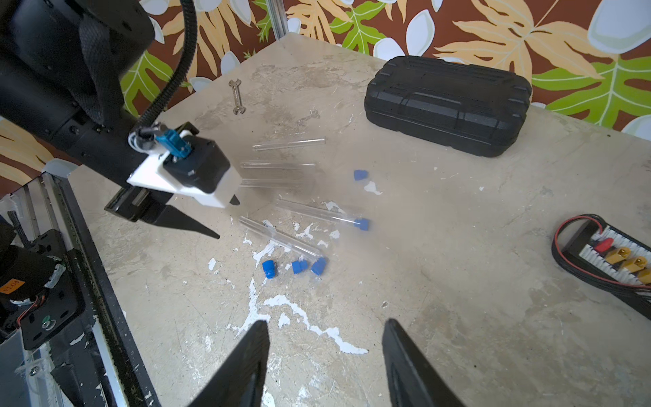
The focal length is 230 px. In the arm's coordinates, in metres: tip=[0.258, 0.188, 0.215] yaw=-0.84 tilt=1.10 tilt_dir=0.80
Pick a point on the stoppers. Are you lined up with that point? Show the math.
Stoppers: pixel (299, 266)
Going straight down, the gripper lands at: (348, 365)
Offset right in the picture ≈ -0.061 m
Offset up in the picture ≈ 0.104 m
Picture right, in the arm's axes = (cos(yaw), sin(yaw)) = (cos(-0.84), sin(-0.84)) = (0.667, -0.745)
Picture up, in the arm's axes = (-sin(yaw), cos(yaw)) = (0.745, 0.667)
Move = offset right * picture right + offset up * picture up = -0.061 * (0.667, -0.745) + 0.104 * (0.745, 0.667) = (0.037, 0.115) m
Goal = tip + move = (0.258, 0.188) + (0.037, 0.115) = (0.295, 0.303) m
Length of the move = sqrt(0.037^2 + 0.115^2) = 0.121 m
Lined up (within 0.02 m)? 0.121 >= 0.02, so no
